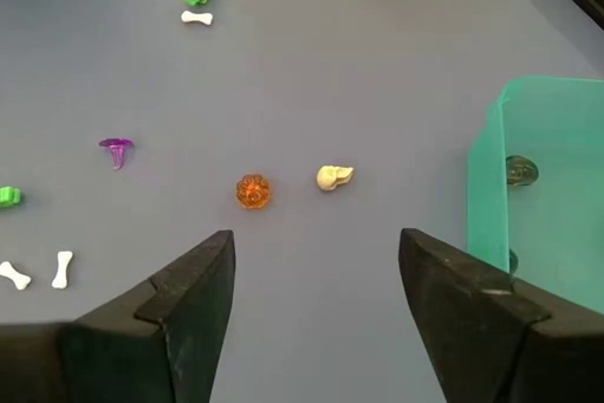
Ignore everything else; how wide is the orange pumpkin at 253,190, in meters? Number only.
0.022
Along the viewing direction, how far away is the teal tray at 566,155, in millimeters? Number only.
253
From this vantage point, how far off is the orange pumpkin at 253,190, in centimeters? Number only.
25.8
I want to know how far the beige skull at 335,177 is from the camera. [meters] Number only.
0.253
